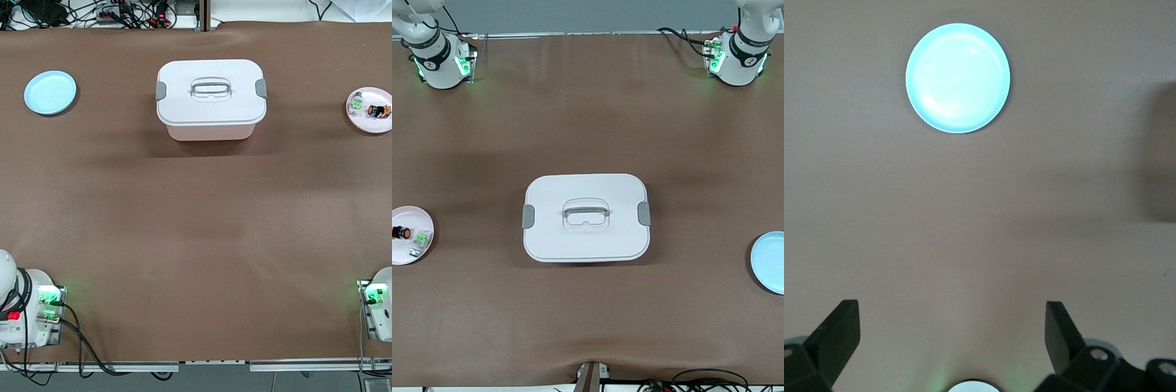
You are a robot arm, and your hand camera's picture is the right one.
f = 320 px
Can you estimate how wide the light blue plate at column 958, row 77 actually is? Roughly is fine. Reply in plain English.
The width of the light blue plate at column 958, row 77 is 7 in.
